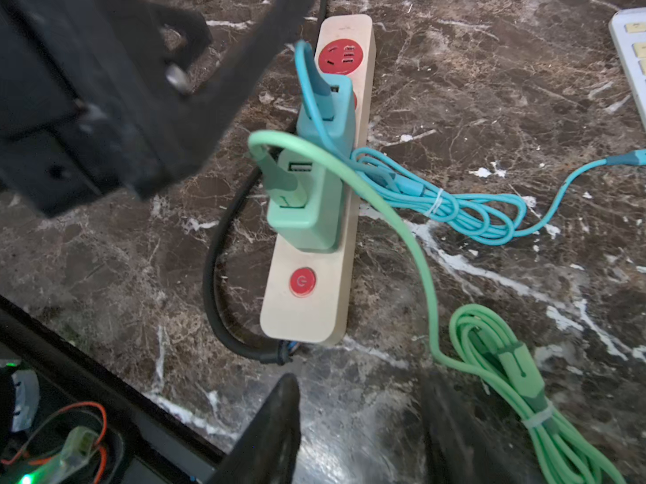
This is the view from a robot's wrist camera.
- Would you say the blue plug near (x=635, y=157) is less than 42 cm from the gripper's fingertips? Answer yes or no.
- yes
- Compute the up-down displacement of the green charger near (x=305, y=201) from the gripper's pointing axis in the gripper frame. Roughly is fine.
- up: 3 cm
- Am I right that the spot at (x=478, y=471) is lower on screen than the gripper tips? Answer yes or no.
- yes
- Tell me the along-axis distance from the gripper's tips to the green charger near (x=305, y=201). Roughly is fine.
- 6 cm
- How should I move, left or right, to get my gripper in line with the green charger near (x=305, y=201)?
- left
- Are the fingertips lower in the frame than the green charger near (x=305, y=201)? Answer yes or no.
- yes
